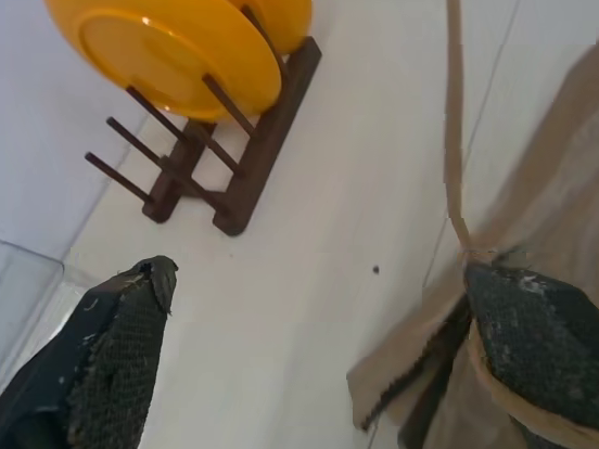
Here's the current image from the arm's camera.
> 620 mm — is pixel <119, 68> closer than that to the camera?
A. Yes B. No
A
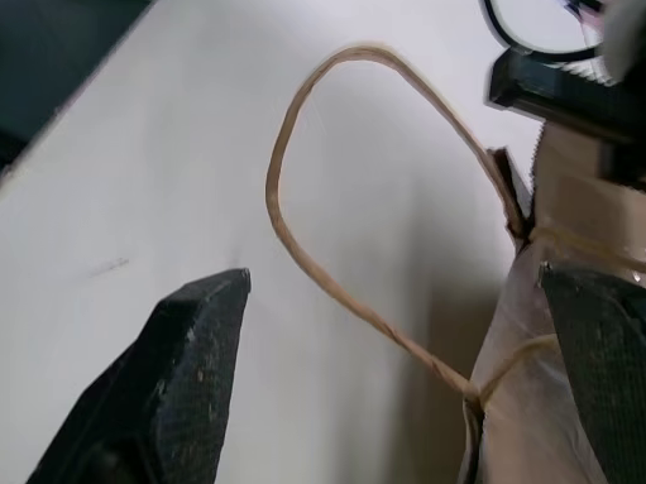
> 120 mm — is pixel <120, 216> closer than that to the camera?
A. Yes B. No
B
